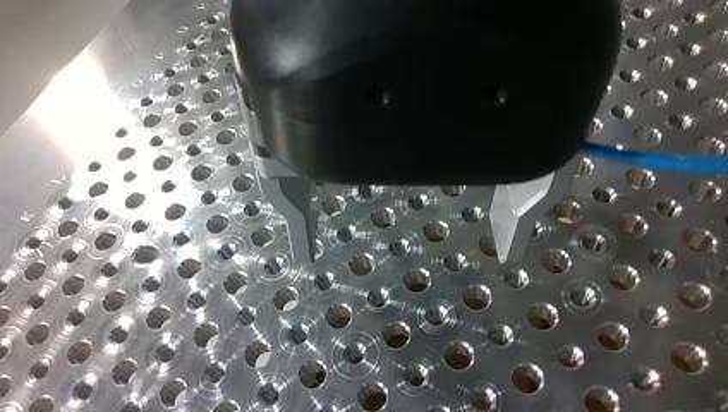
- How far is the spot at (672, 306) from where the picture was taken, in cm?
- 15.7 cm
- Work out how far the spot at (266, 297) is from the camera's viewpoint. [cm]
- 17.9 cm
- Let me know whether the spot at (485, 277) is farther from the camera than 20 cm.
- no
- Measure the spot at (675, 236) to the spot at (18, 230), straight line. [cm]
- 24.6 cm
